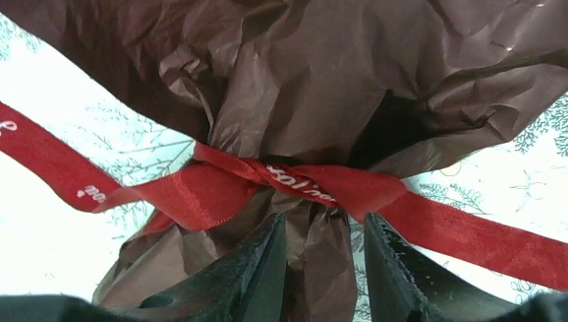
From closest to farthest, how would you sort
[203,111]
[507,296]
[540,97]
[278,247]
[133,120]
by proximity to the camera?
[278,247], [540,97], [203,111], [507,296], [133,120]

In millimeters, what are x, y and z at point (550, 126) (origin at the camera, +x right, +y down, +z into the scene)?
(140, -18, 210)

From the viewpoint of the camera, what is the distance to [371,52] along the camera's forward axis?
0.512 ft

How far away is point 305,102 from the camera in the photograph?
163mm

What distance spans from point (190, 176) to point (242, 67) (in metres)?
0.05

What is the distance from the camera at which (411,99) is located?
0.16 meters

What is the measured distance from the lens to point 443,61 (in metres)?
0.15

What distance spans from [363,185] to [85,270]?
6.76 inches

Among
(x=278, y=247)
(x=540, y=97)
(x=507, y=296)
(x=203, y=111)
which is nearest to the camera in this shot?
(x=278, y=247)

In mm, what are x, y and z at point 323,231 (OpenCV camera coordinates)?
(17, 30, 182)

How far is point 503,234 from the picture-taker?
0.21 meters

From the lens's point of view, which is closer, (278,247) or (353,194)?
(278,247)

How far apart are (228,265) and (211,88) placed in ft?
0.33

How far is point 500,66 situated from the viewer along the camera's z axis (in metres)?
0.15

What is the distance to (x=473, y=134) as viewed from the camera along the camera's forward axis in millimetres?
168

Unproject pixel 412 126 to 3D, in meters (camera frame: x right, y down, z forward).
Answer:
(0.052, -0.014, 0.169)

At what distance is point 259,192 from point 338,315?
2.48 inches

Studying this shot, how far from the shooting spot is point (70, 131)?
257 millimetres

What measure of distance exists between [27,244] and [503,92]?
26.3 centimetres

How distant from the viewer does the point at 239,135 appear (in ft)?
0.56

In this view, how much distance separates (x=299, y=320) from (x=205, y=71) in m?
0.11

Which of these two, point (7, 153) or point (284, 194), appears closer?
point (284, 194)

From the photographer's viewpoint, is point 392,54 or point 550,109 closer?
point 392,54
